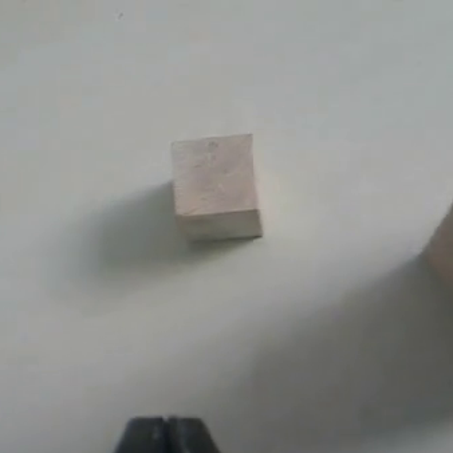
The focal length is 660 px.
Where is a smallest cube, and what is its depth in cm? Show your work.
Location: (216, 207)
Opposite edges: (209, 138), (220, 239)
Size in pixels = sqrt((220 - 209)^2 + (239 - 138)^2) = 102 px
Physical size: about 4.9 cm
Depth = focal length * physical size / size in pixels = 660 * 4.9 / 102 = 31.7 cm
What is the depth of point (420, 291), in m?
0.310
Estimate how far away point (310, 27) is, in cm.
35.2
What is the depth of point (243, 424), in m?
0.310
